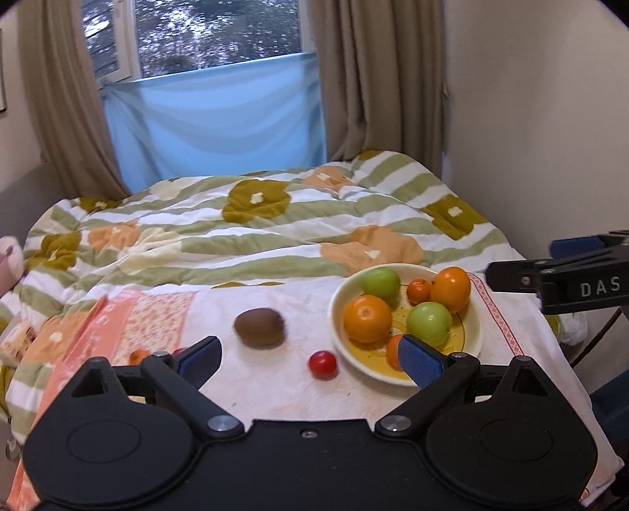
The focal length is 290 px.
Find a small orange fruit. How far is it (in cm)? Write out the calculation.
Position in the image: (368, 320)
Edge pixels: (343, 319), (392, 319)
Span in the image = 392 − 343 = 49 px
Physical span ≈ 5.8 cm
Depth = focal length × physical span / span in the image = 290 × 5.8 / 49 = 34.3 cm
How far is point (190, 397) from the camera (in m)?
0.072
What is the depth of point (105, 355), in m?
0.348
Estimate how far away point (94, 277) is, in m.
0.809
